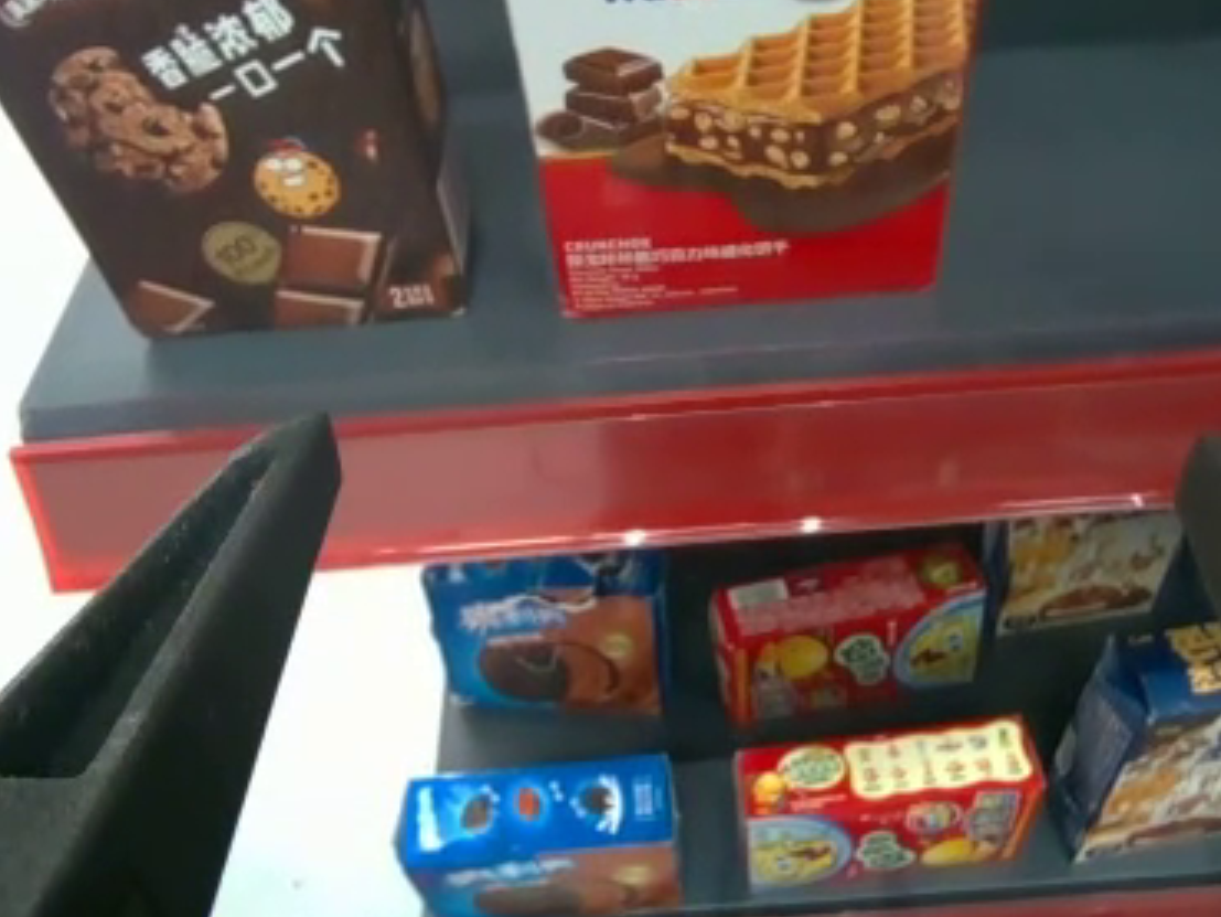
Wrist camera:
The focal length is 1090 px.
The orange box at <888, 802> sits 0.523 metres from the camera.
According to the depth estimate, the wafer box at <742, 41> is 0.223 metres from the camera.
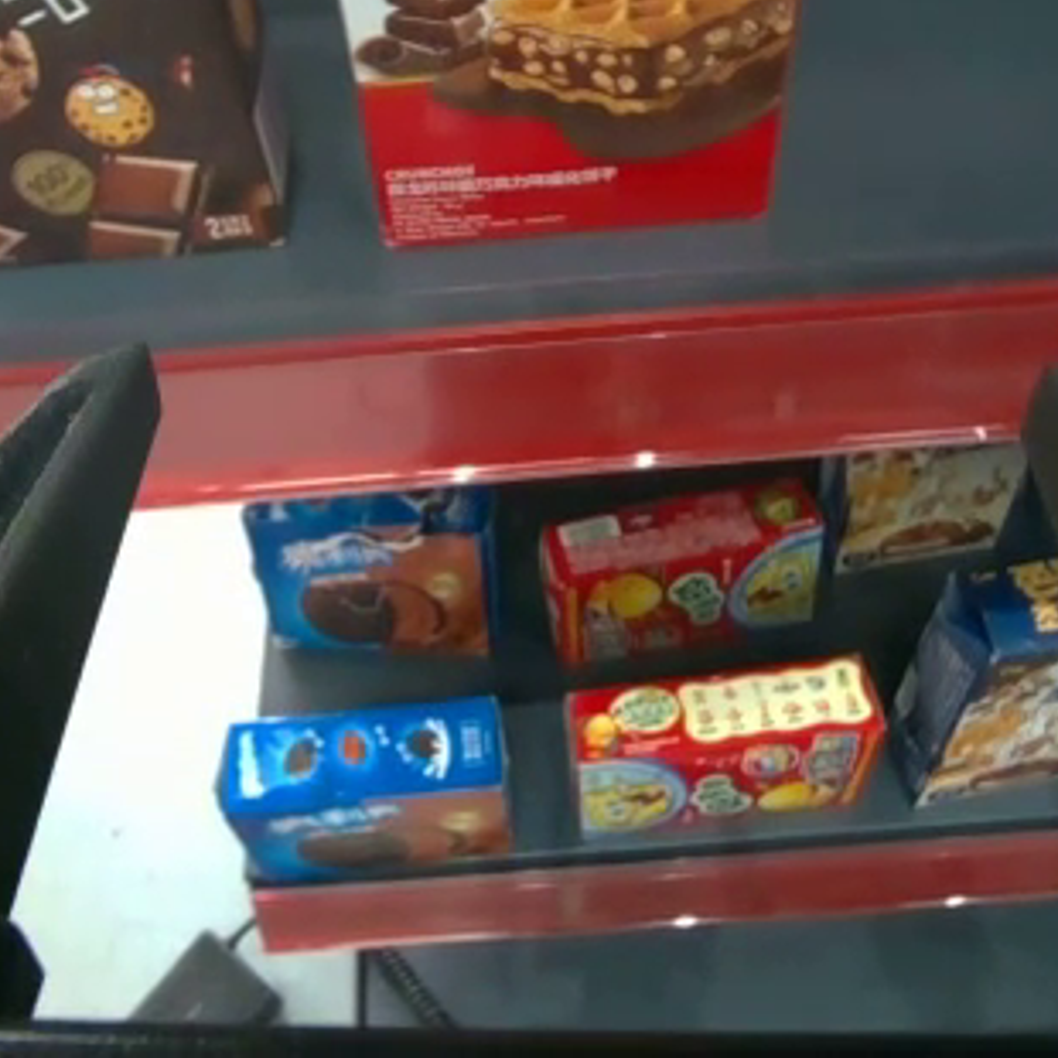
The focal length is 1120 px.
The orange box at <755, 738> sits 0.522 metres from the camera.
